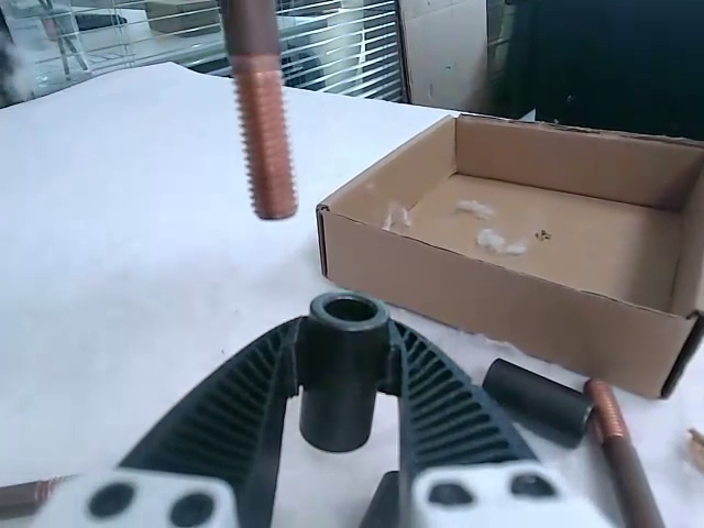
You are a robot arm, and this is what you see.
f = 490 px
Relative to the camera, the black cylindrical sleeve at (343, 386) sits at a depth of 12.7 cm.
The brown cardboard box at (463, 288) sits 20.8 cm from the camera.
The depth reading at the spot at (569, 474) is 16.5 cm.
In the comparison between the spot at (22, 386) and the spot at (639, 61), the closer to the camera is the spot at (22, 386).
